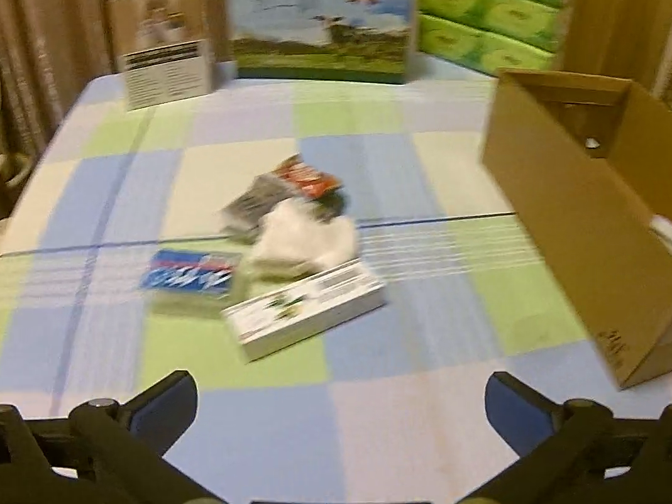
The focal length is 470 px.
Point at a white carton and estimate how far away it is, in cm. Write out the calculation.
Pixel: (305, 308)
Endpoints: (234, 337), (378, 277)
Size in pixels = √((378 - 234)² + (337 - 277)²) = 156 px
True size ≈ 13.0 cm
Depth = focal length · true size / size in pixels = 470 · 13.0 / 156 = 39.2 cm
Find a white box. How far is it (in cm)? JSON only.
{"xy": [163, 39], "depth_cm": 59.1}
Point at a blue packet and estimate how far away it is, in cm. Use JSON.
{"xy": [191, 272], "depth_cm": 38.9}
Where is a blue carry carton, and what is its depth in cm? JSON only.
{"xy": [320, 17], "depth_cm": 64.8}
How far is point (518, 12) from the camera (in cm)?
66.3
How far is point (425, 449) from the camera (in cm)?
31.5
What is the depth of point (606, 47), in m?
0.864
